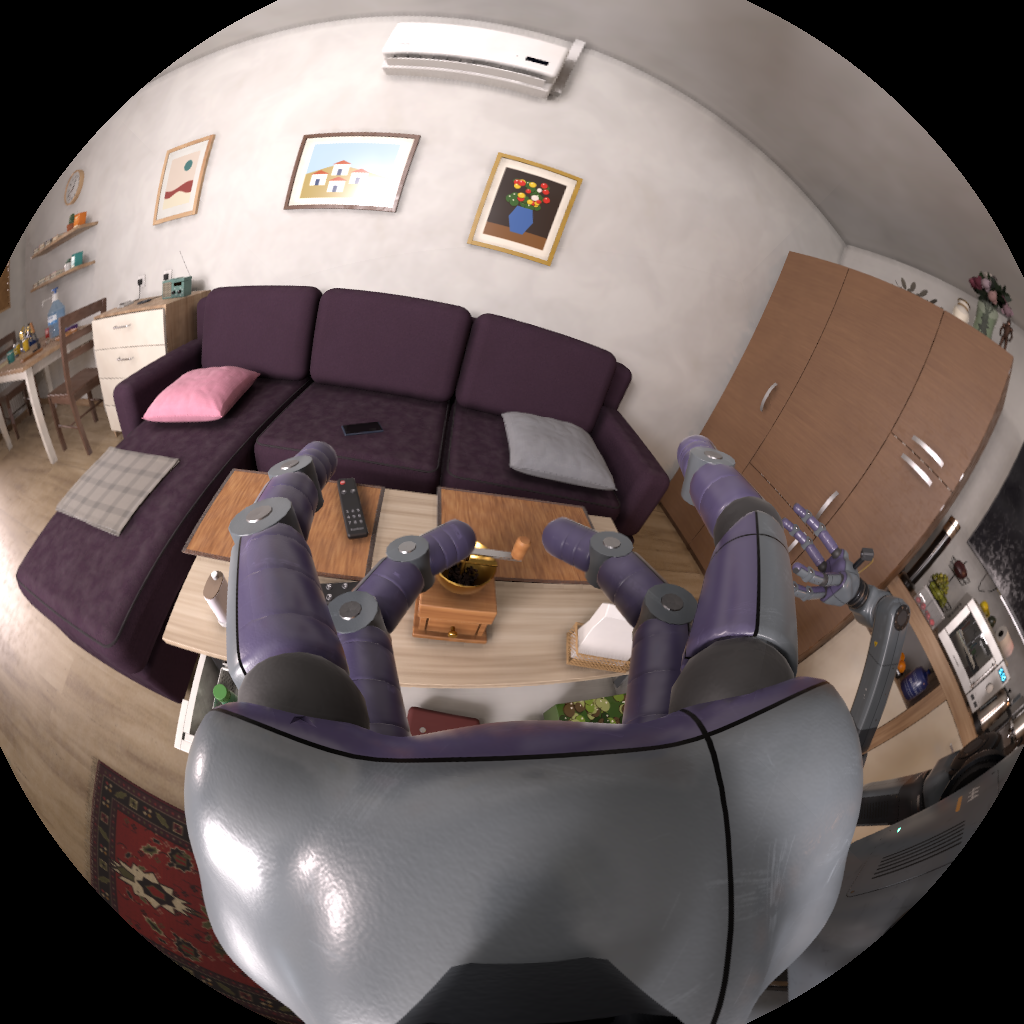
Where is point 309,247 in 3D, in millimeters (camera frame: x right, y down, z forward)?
(-1016, -1327, 1117)

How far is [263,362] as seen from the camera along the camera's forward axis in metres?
1.168

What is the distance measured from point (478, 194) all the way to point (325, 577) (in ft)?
5.570

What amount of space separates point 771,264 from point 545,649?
245.4 centimetres

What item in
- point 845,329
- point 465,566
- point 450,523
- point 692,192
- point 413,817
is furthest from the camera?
point 692,192

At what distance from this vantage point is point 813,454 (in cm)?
119.0

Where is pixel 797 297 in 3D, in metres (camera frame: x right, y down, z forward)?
(1.610, -1.210, 1.149)

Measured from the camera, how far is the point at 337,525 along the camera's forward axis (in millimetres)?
652

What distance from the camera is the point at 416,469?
1.078 m

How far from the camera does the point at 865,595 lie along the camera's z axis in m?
0.373

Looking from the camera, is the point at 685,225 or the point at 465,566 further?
the point at 685,225

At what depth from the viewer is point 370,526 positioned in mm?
681

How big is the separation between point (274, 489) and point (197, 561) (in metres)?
0.660

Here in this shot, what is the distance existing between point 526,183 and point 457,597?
1758 mm

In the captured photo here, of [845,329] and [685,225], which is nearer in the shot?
[845,329]

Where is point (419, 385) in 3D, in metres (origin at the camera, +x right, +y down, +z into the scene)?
(-0.405, -0.553, 1.378)

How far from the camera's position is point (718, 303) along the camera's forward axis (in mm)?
1476

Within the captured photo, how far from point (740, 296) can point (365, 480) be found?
225.5 centimetres

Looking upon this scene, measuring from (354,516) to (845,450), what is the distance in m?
1.934

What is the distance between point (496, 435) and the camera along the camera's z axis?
1394 mm

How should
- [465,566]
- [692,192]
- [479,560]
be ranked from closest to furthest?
[479,560]
[465,566]
[692,192]

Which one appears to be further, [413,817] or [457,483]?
[457,483]

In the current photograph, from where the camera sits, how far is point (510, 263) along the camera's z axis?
1.345 m
